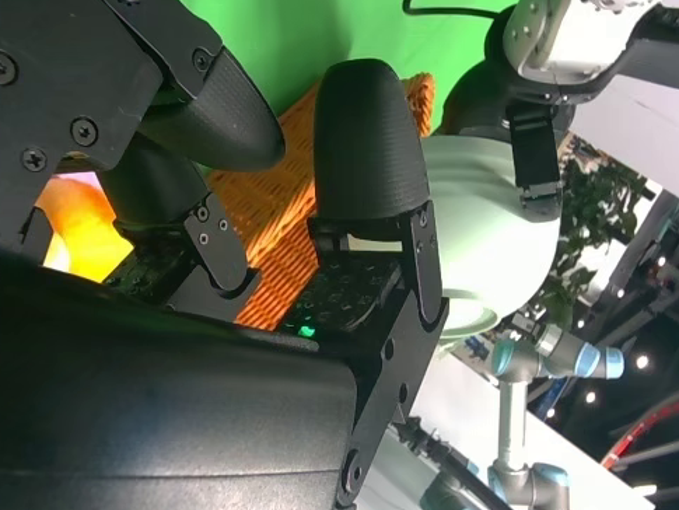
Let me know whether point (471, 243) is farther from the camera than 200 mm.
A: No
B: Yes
B: Yes
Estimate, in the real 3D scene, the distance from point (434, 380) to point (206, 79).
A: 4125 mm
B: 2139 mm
B: 2139 mm
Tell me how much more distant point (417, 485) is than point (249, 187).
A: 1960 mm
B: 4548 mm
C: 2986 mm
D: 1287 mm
D: 1287 mm
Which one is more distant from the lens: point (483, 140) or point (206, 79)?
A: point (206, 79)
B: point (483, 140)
B: point (483, 140)
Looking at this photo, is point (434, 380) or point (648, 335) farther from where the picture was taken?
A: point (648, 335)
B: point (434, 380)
A: point (648, 335)
